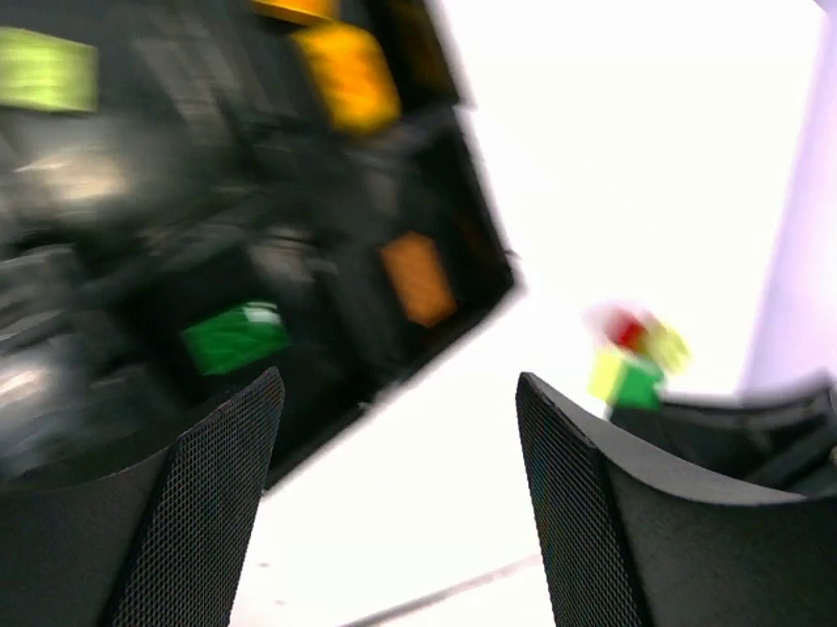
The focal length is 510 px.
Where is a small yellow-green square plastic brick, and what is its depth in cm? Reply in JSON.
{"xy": [47, 72], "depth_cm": 24.6}
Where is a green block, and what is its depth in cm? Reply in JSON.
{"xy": [245, 333], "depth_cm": 32.3}
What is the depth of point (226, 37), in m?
0.235
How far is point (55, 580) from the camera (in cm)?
6.1
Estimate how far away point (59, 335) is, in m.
0.221
